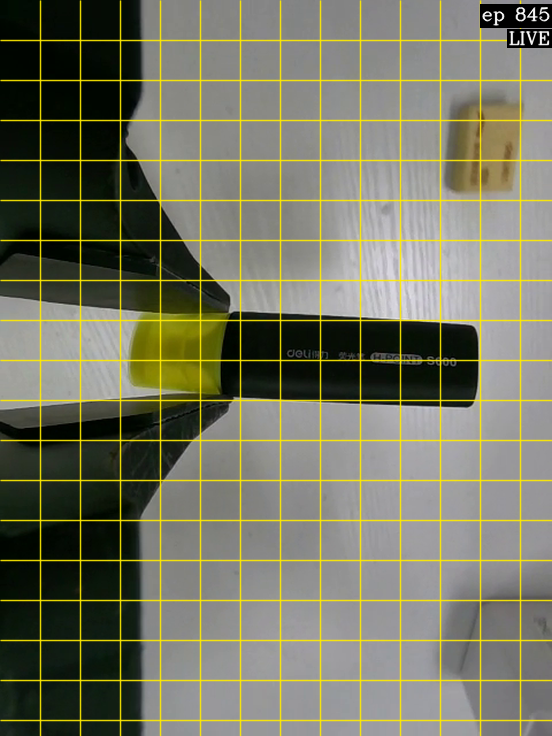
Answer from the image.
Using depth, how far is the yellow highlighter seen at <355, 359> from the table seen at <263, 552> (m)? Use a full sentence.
Going straight from the yellow highlighter seen at <355, 359> to the table seen at <263, 552> covers 0.199 metres.
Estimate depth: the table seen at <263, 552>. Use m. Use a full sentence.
From where the picture was taken, the table seen at <263, 552> is about 0.286 metres away.
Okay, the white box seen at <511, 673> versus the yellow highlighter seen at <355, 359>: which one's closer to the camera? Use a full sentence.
For the white box seen at <511, 673> versus the yellow highlighter seen at <355, 359>, closer to the camera is the yellow highlighter.
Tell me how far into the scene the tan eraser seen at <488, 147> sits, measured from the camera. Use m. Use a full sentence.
Along the camera's viewing axis, the tan eraser seen at <488, 147> is 0.180 metres out.
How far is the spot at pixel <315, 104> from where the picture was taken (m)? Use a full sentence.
From where the picture was taken, the spot at pixel <315, 104> is about 0.183 metres away.
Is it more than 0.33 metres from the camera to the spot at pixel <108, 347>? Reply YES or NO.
NO
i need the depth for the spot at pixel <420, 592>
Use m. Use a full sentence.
As far as I can tell, the spot at pixel <420, 592> is 0.305 metres from the camera.
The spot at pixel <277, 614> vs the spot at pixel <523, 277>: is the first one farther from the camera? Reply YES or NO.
YES
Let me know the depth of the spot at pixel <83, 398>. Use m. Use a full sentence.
The distance between the camera and the spot at pixel <83, 398> comes out to 0.238 metres.
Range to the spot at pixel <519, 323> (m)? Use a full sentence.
The distance between the lens and the spot at pixel <519, 323> is 0.224 metres.
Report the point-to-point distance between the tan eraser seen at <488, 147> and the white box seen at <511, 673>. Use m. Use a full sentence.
Between the tan eraser seen at <488, 147> and the white box seen at <511, 673>, the distance is 0.293 metres.
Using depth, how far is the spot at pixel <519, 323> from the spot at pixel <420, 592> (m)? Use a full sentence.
The actual distance between the spot at pixel <519, 323> and the spot at pixel <420, 592> is close to 0.194 metres.
